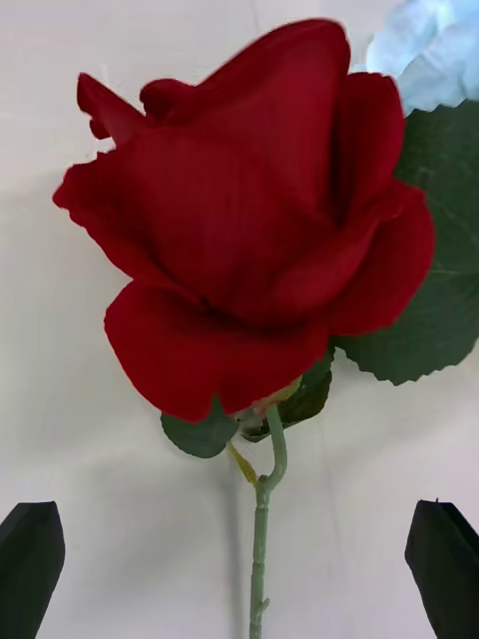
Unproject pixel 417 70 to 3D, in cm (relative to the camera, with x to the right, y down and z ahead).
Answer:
(4.9, -6.8, 10.5)

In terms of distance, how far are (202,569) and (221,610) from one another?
2.6 cm

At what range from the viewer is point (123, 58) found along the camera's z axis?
0.123 meters

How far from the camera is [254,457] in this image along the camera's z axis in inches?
6.61

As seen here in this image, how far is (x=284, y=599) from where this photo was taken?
19.0cm

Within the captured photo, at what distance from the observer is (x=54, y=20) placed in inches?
4.53

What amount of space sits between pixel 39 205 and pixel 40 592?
0.108 metres

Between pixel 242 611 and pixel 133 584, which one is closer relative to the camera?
pixel 133 584

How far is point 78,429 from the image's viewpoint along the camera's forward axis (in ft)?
0.461

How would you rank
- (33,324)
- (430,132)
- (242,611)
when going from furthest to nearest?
(242,611) → (33,324) → (430,132)

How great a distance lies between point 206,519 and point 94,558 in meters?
0.046

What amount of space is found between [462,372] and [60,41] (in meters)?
0.219

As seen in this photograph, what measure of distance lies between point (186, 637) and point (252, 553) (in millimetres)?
47

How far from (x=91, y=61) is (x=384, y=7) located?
0.113 meters

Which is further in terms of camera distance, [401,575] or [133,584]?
[401,575]

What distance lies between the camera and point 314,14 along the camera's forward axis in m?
0.140

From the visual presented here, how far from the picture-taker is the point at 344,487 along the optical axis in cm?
18.8

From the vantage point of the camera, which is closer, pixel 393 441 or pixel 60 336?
pixel 60 336

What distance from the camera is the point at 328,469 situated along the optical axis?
0.600 feet

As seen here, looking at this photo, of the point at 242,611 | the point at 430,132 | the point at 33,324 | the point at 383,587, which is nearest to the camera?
the point at 430,132

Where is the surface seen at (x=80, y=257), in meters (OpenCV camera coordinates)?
(-0.052, -0.021, 0.130)

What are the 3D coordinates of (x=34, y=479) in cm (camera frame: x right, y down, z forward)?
(-7.3, 5.7, 13.9)

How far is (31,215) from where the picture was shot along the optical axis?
123 millimetres
